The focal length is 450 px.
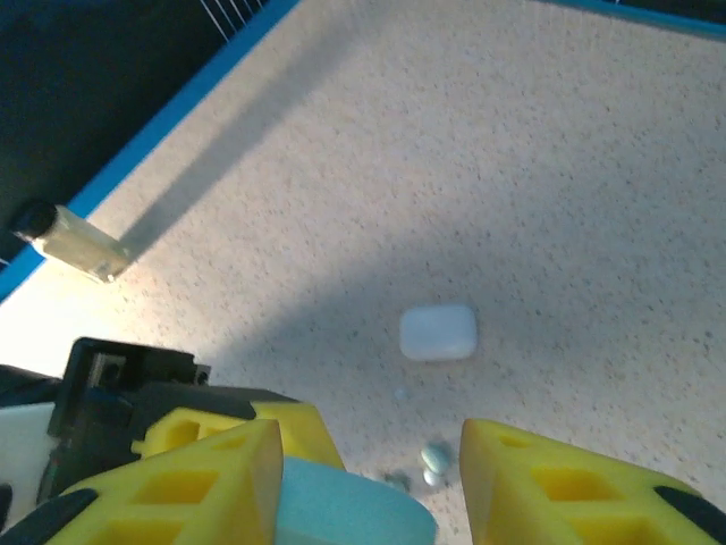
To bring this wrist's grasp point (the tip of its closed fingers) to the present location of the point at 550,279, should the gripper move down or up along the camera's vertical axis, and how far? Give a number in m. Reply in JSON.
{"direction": "up", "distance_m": 0.032}

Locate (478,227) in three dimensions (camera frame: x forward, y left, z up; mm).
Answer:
(387, -99, 43)

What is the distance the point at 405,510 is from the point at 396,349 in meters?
0.27

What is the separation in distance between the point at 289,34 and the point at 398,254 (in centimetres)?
38.3

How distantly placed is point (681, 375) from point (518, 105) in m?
0.28

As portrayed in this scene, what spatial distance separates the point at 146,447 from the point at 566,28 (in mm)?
520

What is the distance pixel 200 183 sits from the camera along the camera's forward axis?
52.0 cm

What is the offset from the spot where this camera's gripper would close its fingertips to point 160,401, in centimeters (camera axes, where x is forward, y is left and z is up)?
(4.4, 6.5, -0.4)

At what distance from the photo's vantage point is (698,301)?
1.022 feet

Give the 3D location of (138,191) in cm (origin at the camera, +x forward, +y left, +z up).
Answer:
(54.8, 28.0, 10.6)

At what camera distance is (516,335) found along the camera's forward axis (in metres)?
0.34

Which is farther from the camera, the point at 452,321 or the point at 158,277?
the point at 158,277

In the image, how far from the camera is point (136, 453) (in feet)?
0.44

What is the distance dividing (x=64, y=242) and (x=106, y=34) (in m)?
0.28

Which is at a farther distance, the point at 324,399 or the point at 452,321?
the point at 324,399

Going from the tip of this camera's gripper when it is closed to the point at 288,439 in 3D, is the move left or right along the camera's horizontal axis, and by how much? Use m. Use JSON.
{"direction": "left", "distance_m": 0.024}

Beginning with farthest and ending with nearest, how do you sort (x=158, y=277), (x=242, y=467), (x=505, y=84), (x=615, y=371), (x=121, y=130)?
(x=121, y=130)
(x=158, y=277)
(x=505, y=84)
(x=615, y=371)
(x=242, y=467)

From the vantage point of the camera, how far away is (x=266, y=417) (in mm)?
136

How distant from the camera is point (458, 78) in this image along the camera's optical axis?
1.534 feet

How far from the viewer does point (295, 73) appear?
1.813ft

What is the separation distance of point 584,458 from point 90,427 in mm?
141

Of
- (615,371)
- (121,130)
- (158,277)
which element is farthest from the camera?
(121,130)

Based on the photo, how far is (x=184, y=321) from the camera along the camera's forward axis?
0.44 metres

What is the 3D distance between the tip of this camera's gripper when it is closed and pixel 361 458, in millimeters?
264

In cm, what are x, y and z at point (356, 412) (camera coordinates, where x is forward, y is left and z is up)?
(35.1, 0.6, -10.7)

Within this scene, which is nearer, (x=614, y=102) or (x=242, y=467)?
(x=242, y=467)

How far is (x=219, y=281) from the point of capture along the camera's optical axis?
1.476ft
